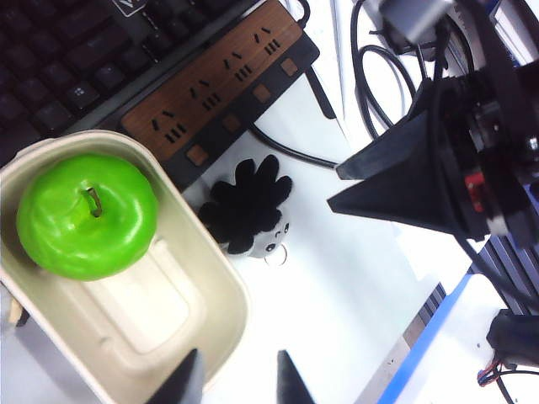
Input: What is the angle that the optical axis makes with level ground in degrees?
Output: 59
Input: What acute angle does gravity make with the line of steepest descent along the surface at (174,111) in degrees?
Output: 88
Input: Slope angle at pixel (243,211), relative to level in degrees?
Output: 52
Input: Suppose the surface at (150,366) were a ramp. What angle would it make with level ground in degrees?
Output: 16
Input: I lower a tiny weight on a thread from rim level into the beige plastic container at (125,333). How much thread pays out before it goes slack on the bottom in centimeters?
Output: 4.9
